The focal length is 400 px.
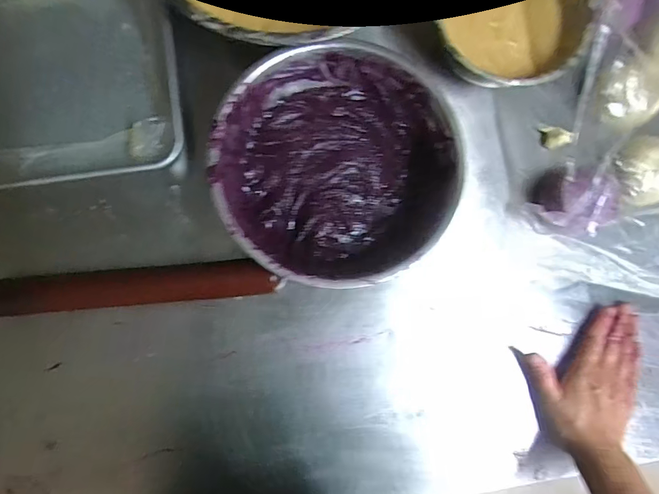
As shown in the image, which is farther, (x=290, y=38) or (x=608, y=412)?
(x=608, y=412)

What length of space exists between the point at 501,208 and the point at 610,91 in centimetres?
15.7

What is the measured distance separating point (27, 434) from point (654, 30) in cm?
84.4

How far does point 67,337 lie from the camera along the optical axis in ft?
1.39

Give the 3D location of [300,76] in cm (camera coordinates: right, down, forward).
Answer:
(-3.4, -18.8, 44.4)

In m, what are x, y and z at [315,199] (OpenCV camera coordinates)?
(-0.017, -0.053, 0.455)

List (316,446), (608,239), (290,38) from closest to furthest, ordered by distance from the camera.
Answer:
(290,38)
(316,446)
(608,239)

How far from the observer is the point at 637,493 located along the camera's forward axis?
1.317ft

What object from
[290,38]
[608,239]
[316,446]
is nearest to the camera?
[290,38]

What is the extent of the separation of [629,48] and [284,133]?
347mm

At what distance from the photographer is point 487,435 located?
1.21 meters

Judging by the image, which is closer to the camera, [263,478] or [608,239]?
[263,478]

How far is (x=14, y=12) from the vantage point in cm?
43.5

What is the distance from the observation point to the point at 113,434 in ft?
1.40

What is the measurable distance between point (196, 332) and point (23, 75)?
0.37 m

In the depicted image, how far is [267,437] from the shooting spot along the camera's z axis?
0.44m

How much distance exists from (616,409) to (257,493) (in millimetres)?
388

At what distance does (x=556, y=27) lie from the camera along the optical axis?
19.26 inches

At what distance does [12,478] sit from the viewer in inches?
15.67

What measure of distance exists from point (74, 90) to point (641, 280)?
2.329 feet

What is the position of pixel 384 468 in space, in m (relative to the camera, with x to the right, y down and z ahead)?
(0.057, 0.238, 0.443)

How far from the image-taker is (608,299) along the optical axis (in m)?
0.51

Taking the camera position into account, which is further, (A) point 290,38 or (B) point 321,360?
(B) point 321,360
